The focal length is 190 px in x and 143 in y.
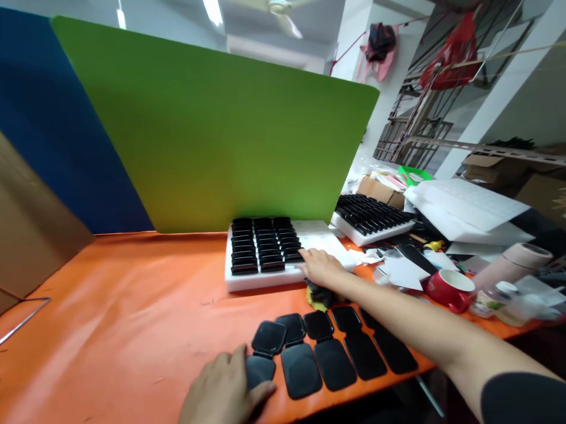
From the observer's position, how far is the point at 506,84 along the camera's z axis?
1.19 meters

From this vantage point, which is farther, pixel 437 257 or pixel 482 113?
pixel 482 113

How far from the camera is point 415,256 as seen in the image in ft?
2.28

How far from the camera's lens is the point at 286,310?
42.6 centimetres

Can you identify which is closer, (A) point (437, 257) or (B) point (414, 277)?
(B) point (414, 277)

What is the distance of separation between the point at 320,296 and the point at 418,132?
3034mm

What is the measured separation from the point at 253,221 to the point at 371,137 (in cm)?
104.5

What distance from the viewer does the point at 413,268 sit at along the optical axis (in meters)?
0.48

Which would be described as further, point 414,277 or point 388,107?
point 388,107

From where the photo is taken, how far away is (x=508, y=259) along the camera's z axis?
384mm

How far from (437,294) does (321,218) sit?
1.481ft

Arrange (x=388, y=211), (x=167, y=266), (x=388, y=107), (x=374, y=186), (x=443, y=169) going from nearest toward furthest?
(x=167, y=266) → (x=388, y=211) → (x=374, y=186) → (x=388, y=107) → (x=443, y=169)

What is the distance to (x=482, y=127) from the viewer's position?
54.76 inches

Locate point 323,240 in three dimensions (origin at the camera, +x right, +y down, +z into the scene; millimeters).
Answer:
(138, 125, 606)

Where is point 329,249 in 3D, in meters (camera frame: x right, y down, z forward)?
(0.147, 0.154, 0.556)

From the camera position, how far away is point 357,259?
1.893ft

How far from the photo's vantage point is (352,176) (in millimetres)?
1086

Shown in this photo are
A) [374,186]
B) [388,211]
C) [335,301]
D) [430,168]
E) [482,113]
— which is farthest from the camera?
[430,168]

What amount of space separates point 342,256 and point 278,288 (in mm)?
215

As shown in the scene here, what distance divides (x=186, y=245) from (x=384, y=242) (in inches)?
27.97

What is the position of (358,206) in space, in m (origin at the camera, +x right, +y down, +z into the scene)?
(0.327, -0.031, 0.762)

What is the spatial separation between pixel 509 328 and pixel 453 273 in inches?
7.24

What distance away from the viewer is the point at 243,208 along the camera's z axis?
63.1 cm
